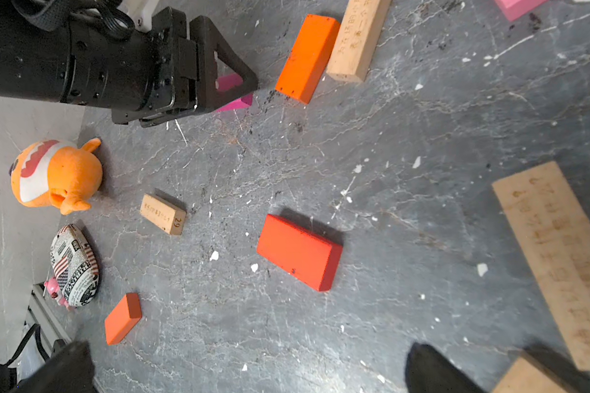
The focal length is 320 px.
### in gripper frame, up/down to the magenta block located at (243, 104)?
Up 0.3 centimetres.

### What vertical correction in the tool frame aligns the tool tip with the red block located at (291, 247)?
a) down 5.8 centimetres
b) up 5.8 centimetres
a

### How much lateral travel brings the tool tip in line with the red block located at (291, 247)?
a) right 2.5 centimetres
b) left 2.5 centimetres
a

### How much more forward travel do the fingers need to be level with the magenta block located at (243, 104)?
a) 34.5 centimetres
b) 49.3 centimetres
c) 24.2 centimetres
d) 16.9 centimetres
c

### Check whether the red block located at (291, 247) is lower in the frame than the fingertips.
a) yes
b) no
b

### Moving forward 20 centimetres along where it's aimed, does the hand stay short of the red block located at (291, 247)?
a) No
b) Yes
a

